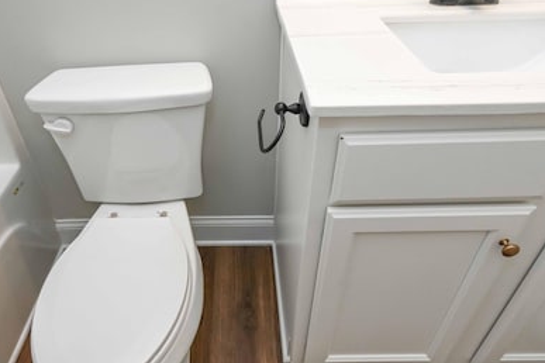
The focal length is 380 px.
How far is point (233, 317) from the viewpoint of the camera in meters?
1.31

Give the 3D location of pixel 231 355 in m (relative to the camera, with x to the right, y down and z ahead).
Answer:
(-0.12, 0.53, 1.20)

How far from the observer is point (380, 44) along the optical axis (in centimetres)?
74

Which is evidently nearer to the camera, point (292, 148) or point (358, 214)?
point (358, 214)

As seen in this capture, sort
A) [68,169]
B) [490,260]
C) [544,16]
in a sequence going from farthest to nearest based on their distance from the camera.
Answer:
[68,169] → [544,16] → [490,260]

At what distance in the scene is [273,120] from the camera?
125 cm

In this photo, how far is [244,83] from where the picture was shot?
1165mm

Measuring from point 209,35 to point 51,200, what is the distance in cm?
85

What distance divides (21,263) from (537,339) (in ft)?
4.73

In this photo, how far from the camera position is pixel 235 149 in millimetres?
1304

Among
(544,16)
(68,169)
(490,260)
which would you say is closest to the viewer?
(490,260)

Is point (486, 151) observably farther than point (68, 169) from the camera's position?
No

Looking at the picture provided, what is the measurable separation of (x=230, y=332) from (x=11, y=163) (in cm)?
86

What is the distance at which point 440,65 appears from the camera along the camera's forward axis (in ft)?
3.05

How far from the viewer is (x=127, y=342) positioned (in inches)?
31.3

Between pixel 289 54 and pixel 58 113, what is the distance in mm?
588

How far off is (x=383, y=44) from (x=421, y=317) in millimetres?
609

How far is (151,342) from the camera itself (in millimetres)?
794

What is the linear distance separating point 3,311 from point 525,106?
1349mm

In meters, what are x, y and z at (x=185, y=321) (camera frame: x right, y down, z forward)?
(-0.19, 0.30, 0.86)

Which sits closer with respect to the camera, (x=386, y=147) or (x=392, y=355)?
(x=386, y=147)

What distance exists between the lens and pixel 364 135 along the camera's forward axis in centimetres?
60

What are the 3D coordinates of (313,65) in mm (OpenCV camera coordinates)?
(73, -204, 663)
